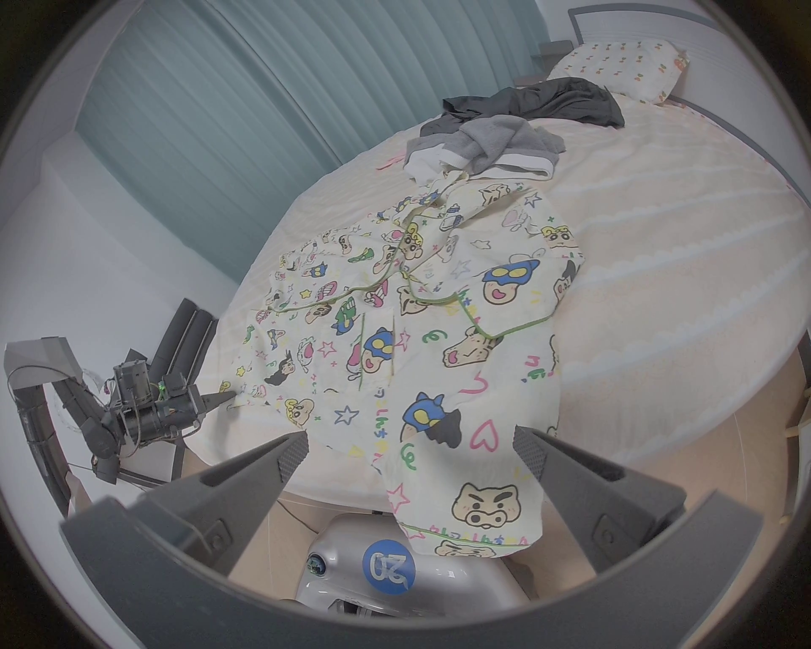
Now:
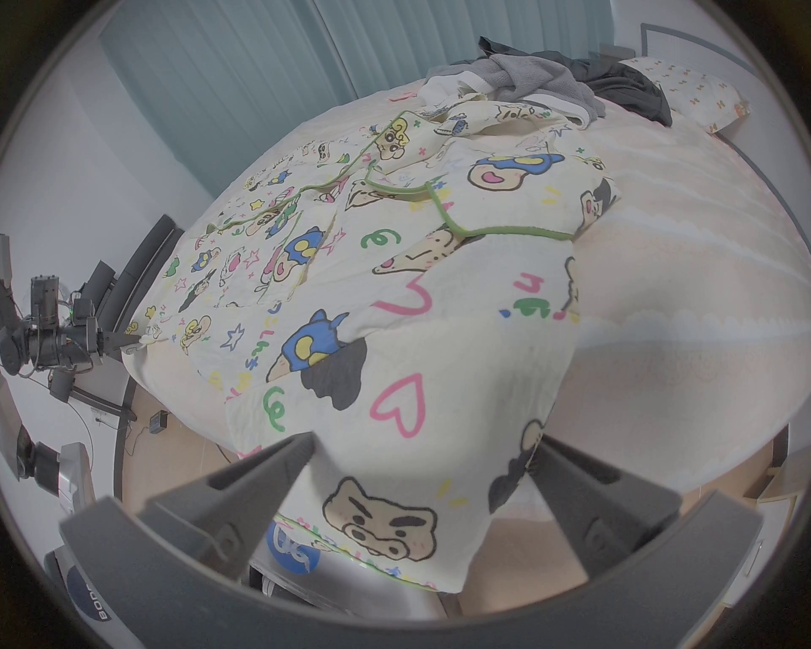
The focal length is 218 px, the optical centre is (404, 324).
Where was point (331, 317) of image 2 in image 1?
[432, 397]
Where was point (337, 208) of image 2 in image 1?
[393, 311]
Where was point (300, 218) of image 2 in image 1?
[364, 320]
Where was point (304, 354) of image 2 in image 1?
[424, 421]
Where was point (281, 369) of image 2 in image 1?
[410, 432]
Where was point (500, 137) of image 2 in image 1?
[488, 218]
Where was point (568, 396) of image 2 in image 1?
[564, 409]
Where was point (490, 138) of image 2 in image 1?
[481, 221]
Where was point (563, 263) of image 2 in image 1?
[548, 341]
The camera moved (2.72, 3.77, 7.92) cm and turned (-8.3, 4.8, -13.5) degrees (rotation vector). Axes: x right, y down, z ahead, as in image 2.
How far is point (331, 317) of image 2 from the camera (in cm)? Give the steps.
Match in image 1: (432, 397)
Lens distortion: small
With the camera's turn undone = (432, 397) rotated by (8.3, -4.8, 13.5) degrees = (400, 365)
Disparity in x = 400 - 331 = 69 px
Pixels from centre = 400 - 404 = -4 px
Depth = (focal length × move right - pixels from centre × move ahead) / disparity = (218 × 2.72 - (-4) × 7.92) / 69 = (592.96 - (-31.68)) / 69 = 624.64 / 69 = 9.1 cm
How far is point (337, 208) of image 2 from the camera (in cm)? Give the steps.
Match in image 1: (393, 311)
Lens distortion: too large to triangulate
Estimated depth ≈ 14.8 cm
